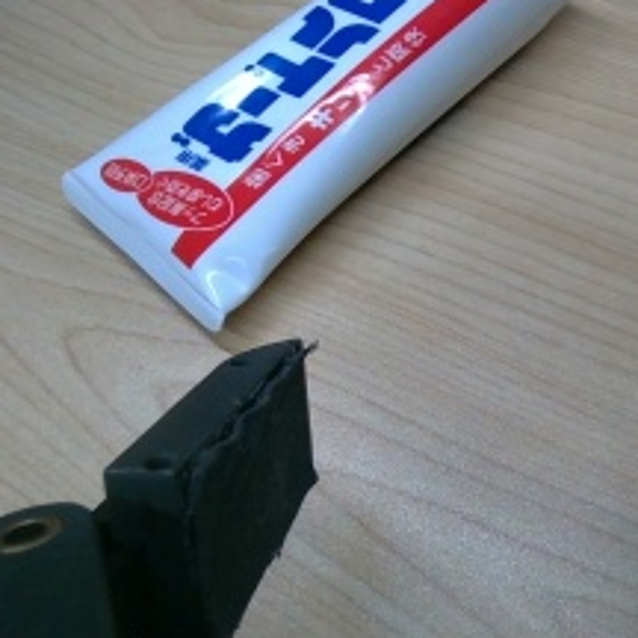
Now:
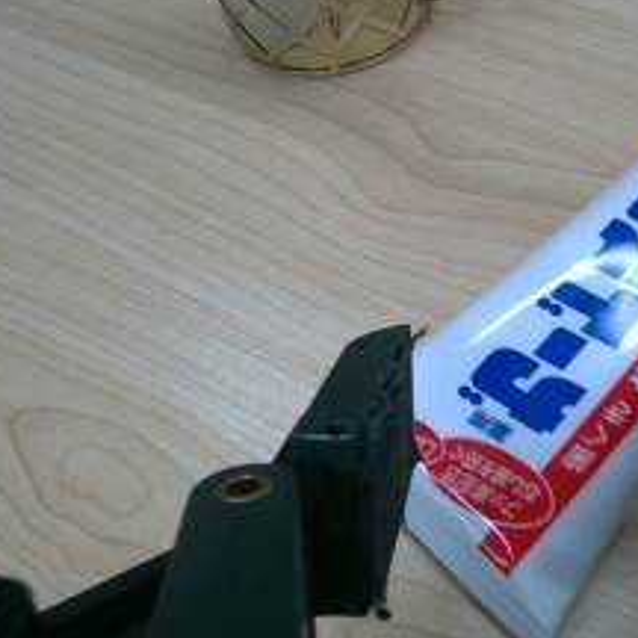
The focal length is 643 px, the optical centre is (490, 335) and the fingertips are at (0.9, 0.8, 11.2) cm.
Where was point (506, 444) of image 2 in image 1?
[202, 172]
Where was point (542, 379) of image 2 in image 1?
[239, 124]
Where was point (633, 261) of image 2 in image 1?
[325, 35]
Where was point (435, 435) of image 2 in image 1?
[148, 170]
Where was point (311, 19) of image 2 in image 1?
out of view
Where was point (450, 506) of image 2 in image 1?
[151, 222]
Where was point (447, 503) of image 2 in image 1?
[149, 220]
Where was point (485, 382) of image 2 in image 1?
[194, 129]
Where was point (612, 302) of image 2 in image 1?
[304, 66]
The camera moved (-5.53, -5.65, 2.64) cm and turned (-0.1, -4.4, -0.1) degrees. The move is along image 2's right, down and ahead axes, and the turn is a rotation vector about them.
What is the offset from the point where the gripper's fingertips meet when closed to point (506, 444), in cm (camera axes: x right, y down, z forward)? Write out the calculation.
Same point in image 1: (202, 172)
Lens distortion: small
With the camera's turn undone = (202, 172) rotated by (0.1, 4.4, 0.1) degrees = (260, 175)
Parallax in y = 175 - 444 = -269 px
Pixels from centre = 175 - 335 = -160 px
Depth = (focal length * move down - pixels from centre * move ahead) / parallax = (643 * (-5.65) - (-160) * 2.64) / (-269) = (-3632.95 - (-422.4)) / (-269) = -3210.55 / (-269) = 11.9 cm
Right of the camera = (x - centre x) * depth / focal length = (506 - 490) * 11.9 / 643 = 0.3 cm
Down from the camera = (y - centre y) * depth / focal length = (444 - 335) * 11.9 / 643 = 2.0 cm
Offset = (right, down, depth) - fingertips = (0.3, 2.0, 11.9) - (0.9, 0.8, 11.2) = (-0.6, 1.2, 0.7) cm
Between the fingers? maybe
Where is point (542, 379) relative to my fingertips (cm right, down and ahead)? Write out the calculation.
Same point in image 1: (239, 124)
Lens distortion: small
With the camera's turn undone = (239, 124) rotated by (0.1, 4.4, 0.1) degrees = (295, 128)
Parallax in y = 128 - 379 = -251 px
Pixels from centre = 128 - 335 = -207 px
Depth = (focal length * move down - pixels from centre * move ahead) / parallax = (643 * (-5.65) - (-207) * 2.64) / (-251) = (-3632.95 - (-546.48)) / (-251) = -3086.47 / (-251) = 12.3 cm
Right of the camera = (x - centre x) * depth / focal length = (542 - 490) * 12.3 / 643 = 1.0 cm
Down from the camera = (y - centre y) * depth / focal length = (379 - 335) * 12.3 / 643 = 0.8 cm
Offset = (right, down, depth) - fingertips = (1.0, 0.8, 12.3) - (0.9, 0.8, 11.2) = (0.1, 0.0, 1.1) cm
Between the fingers? maybe
